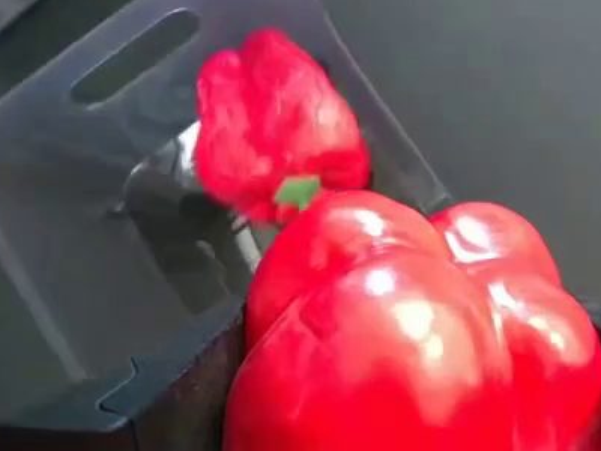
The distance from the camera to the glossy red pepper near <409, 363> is 6 cm.
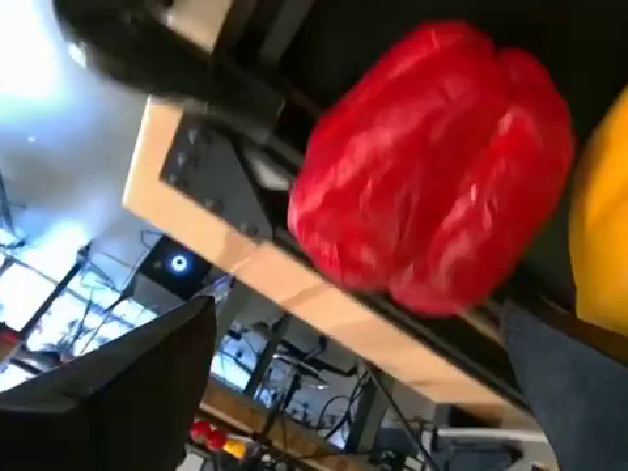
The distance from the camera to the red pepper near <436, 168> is 10 cm.
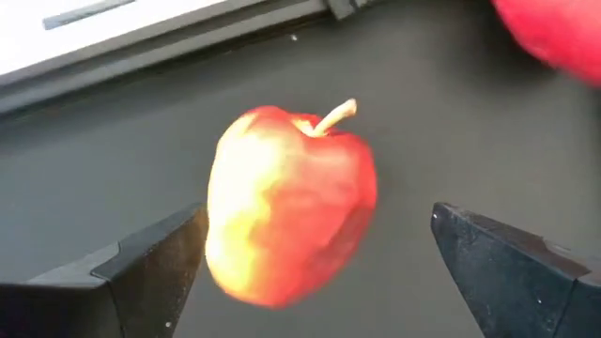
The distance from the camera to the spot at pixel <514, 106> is 20 cm.
